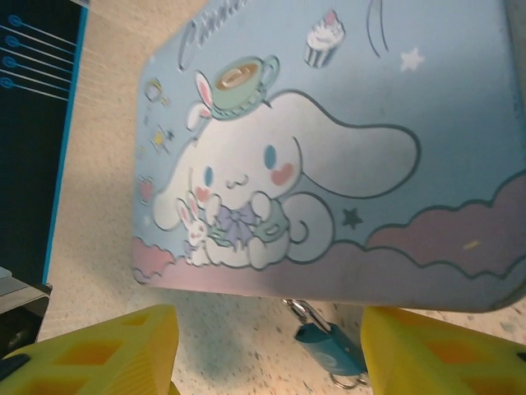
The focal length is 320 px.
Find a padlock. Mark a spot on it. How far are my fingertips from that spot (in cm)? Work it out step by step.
Where the fingertips would meet: at (268, 320), depth ≈ 9.3 cm
Padlock: at (322, 337), depth ≈ 13.8 cm
Forward = object depth - fingertip depth = 13.8 - 9.3 = 4.5 cm
Right of the fingertips ≈ 2.4 cm
Down from the fingertips ≈ 2.4 cm
Distance = √(forward² + right² + down²) = √(4.5² + 2.4² + 2.4²) = 5.6 cm
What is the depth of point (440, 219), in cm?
7.1
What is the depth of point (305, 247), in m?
0.095
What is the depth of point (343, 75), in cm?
9.0
